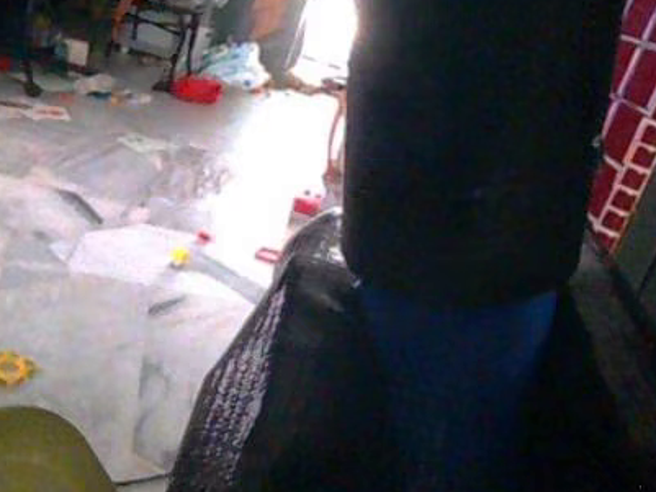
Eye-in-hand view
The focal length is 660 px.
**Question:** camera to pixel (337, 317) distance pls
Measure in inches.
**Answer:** 3

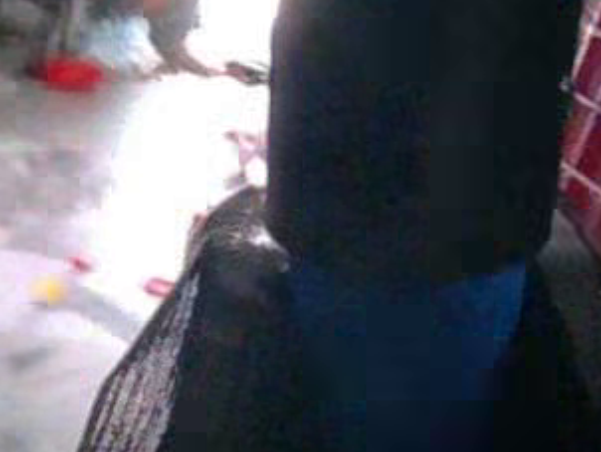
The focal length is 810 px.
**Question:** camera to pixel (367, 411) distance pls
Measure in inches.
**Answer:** 3

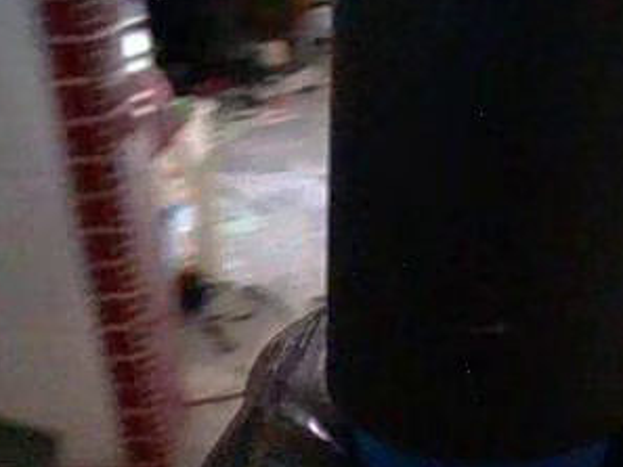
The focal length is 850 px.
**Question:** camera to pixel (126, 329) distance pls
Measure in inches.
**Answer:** 42

